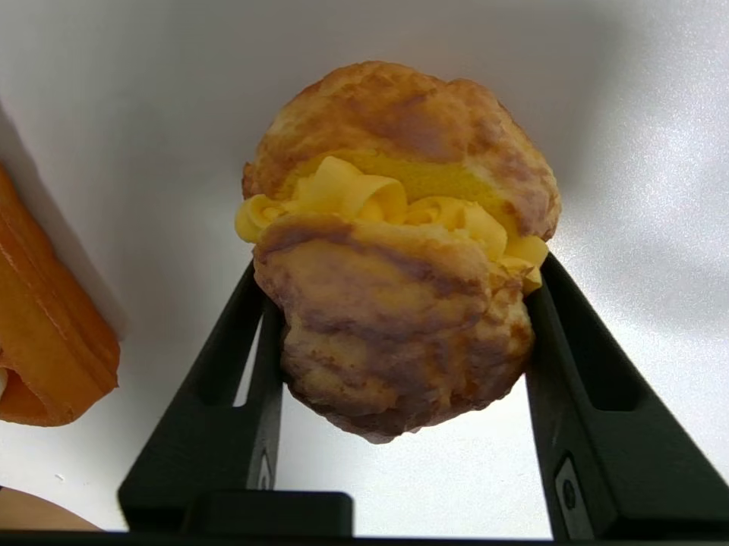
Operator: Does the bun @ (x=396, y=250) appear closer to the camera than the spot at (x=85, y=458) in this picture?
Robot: yes
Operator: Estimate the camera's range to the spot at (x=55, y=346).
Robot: Depth: 13.5 centimetres.
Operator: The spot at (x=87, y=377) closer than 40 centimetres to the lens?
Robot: yes
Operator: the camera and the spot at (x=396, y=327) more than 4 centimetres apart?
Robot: yes
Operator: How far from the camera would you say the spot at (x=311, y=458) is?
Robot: Close to 20.8 centimetres.
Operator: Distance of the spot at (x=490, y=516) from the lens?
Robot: Around 22.6 centimetres.
